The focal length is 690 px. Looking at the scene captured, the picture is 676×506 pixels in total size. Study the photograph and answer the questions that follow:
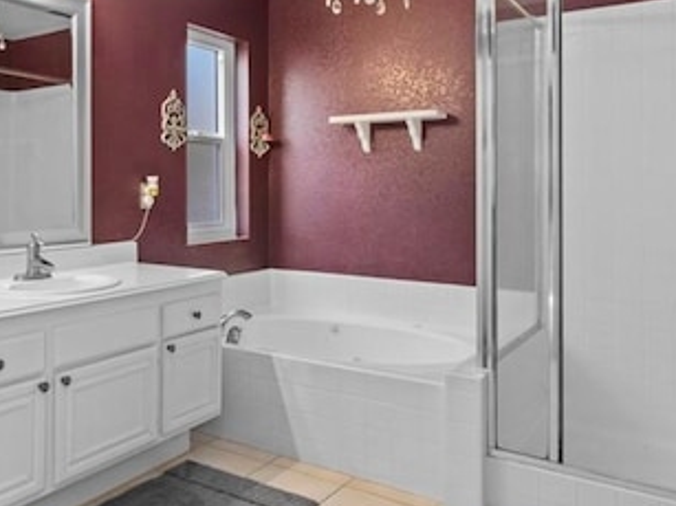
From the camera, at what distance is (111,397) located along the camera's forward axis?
2.44 m

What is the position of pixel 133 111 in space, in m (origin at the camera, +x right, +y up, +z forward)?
(-1.00, 0.69, 3.19)

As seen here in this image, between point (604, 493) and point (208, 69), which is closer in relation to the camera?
point (604, 493)

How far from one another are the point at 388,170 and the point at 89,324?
7.14 feet

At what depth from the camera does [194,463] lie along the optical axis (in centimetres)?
301

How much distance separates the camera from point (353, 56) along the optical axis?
4013mm

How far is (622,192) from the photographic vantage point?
3471 millimetres

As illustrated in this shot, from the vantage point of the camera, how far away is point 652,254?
11.3 feet

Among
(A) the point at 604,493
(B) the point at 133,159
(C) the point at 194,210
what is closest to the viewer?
(A) the point at 604,493

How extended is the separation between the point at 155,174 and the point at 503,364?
179 cm

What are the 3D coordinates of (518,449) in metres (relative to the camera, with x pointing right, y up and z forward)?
(0.64, -0.72, 2.84)

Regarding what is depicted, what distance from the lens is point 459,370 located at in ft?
9.26

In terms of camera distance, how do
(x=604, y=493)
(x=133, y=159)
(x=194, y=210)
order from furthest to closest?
(x=194, y=210)
(x=133, y=159)
(x=604, y=493)

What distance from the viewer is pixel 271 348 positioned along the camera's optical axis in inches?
154

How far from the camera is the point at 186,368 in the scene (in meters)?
2.83

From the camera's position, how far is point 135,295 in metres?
2.51

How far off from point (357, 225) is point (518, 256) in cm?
122

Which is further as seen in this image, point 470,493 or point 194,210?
point 194,210

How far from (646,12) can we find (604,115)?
0.48m

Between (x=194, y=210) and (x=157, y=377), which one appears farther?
(x=194, y=210)

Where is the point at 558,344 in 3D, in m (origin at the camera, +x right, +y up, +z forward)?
(0.91, -0.38, 3.26)

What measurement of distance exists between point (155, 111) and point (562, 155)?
6.48 ft

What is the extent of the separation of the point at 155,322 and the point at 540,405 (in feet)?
5.15
